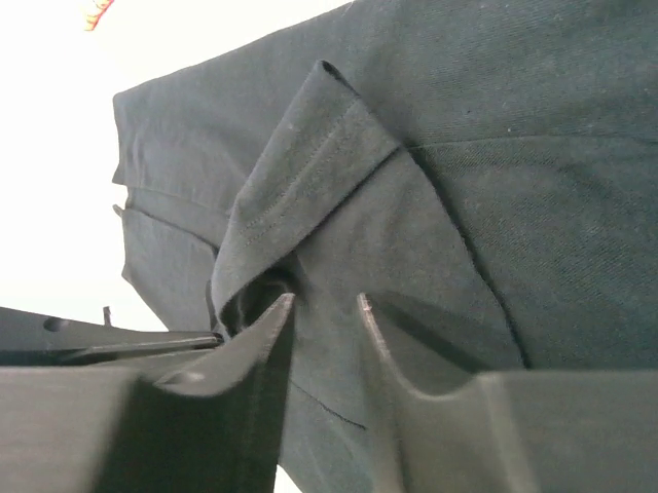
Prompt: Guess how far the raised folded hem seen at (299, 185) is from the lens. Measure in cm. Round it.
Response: 17 cm

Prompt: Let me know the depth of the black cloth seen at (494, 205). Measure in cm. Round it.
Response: 13 cm

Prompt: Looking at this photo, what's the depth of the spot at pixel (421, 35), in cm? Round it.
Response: 14 cm

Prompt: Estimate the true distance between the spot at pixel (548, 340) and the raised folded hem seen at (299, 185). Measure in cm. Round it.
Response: 11 cm

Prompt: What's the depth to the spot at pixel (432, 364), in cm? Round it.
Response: 8 cm

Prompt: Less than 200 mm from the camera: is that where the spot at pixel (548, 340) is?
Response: yep

